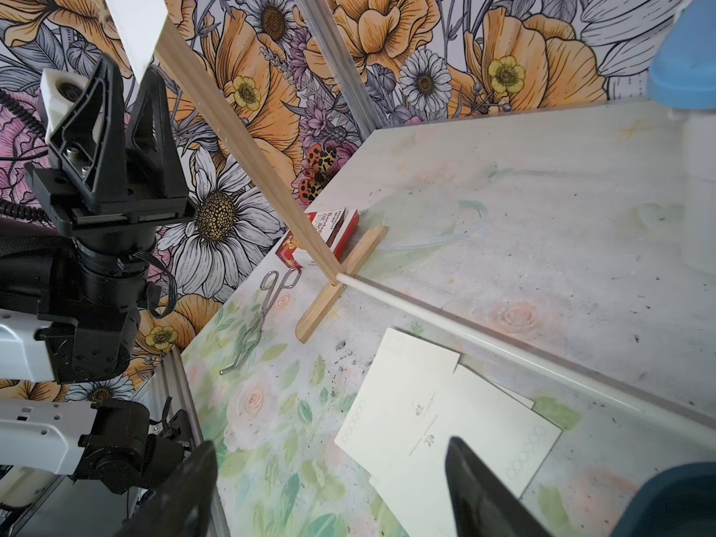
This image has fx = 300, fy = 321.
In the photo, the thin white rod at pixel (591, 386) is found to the right of the gripper.
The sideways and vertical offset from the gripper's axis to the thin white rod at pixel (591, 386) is 200 millimeters right and 82 millimeters down.
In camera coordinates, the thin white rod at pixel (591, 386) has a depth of 230 millimeters.
